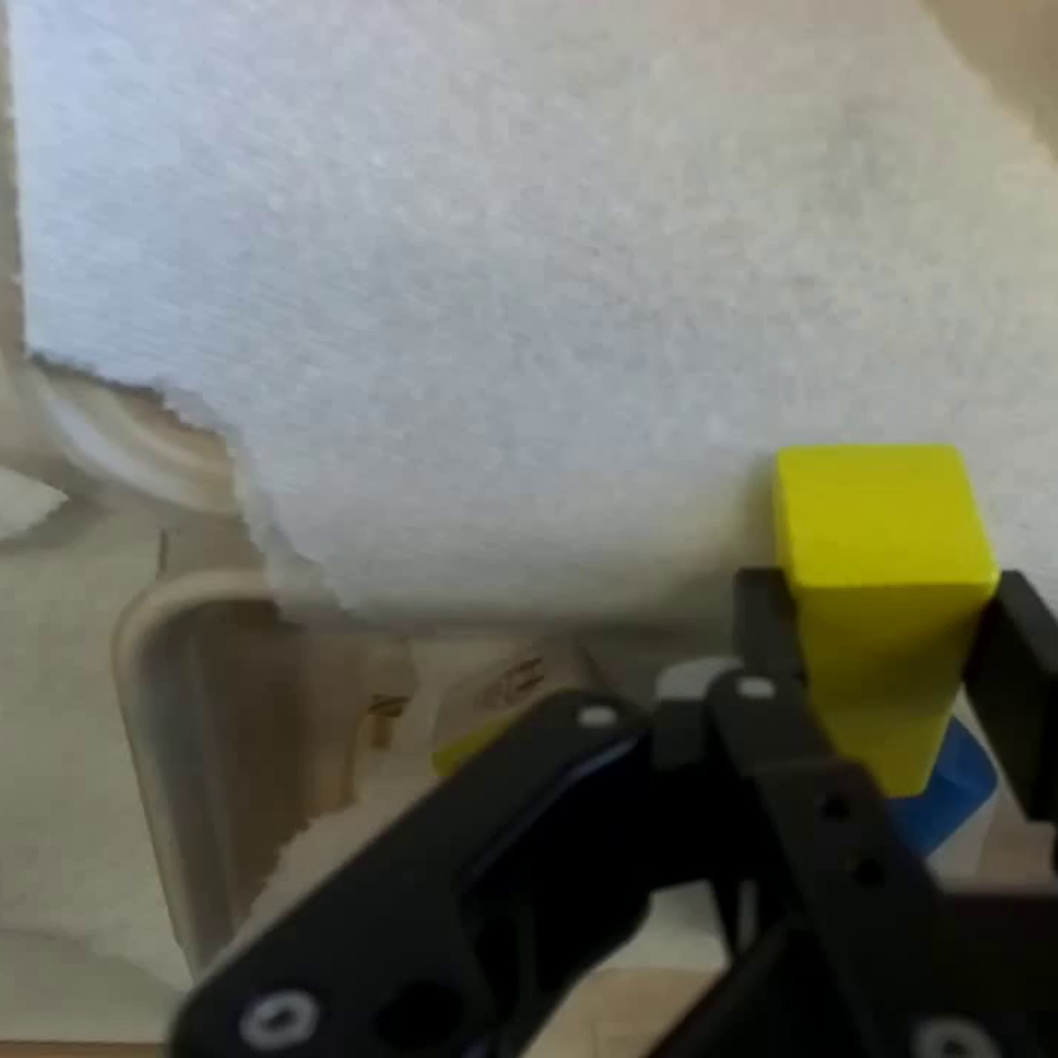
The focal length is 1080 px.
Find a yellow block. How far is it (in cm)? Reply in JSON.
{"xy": [885, 553], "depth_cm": 15.7}
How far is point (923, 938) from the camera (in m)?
0.079
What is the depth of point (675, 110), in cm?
16.8
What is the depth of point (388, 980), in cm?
8.3
